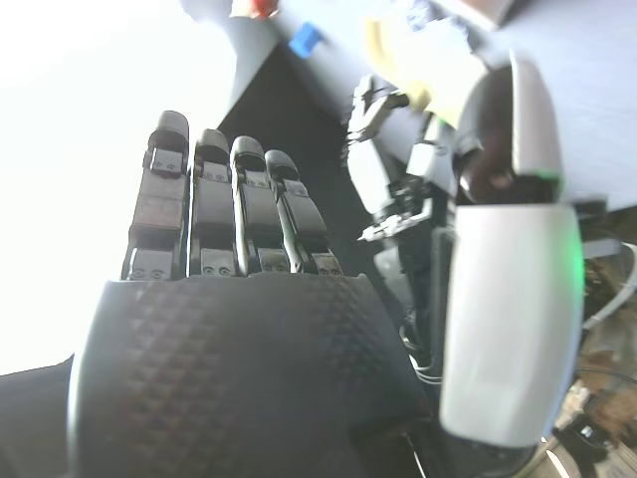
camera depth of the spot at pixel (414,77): 38.6 centimeters
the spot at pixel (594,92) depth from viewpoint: 24.1 centimeters
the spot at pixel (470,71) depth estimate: 31.2 centimeters
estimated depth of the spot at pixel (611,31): 18.7 centimeters
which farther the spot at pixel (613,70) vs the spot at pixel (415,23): the spot at pixel (415,23)
